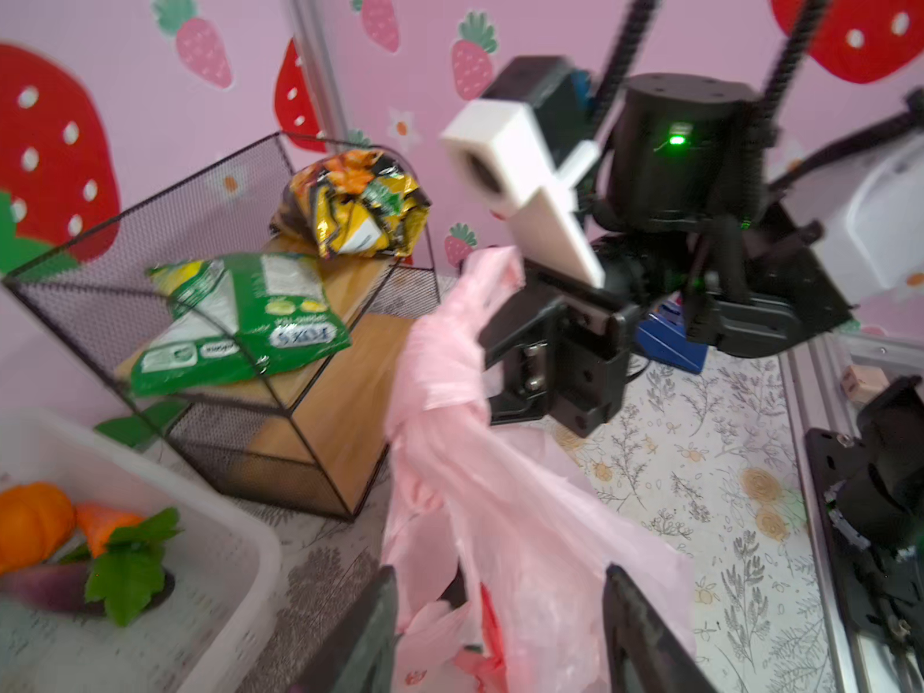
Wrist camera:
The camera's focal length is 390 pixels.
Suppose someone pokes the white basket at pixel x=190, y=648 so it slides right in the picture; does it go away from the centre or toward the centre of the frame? Toward the centre.
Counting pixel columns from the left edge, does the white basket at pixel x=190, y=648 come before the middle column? Yes.
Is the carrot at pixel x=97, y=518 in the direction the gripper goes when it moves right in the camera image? No.
